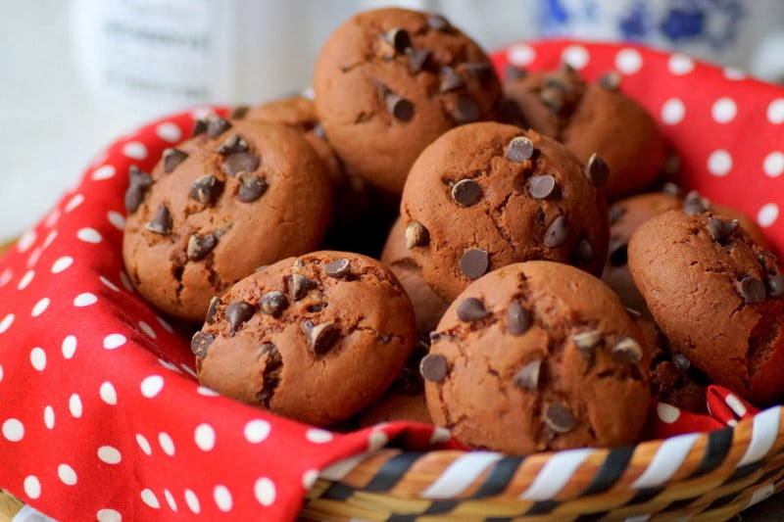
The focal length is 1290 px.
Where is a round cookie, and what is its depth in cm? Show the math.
Position in the image: (538, 362)
Endpoints: (422, 358), (646, 370)
Apparent span = sqrt((646 - 422)^2 + (370 - 358)^2) = 224 px
True span ≈ 6.5 cm
Distance from the camera = focal length * true span / apparent span = 1290 * 6.5 / 224 = 37.4 cm
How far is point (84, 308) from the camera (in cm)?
42.7
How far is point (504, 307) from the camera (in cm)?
38.2
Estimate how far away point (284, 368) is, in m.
0.395
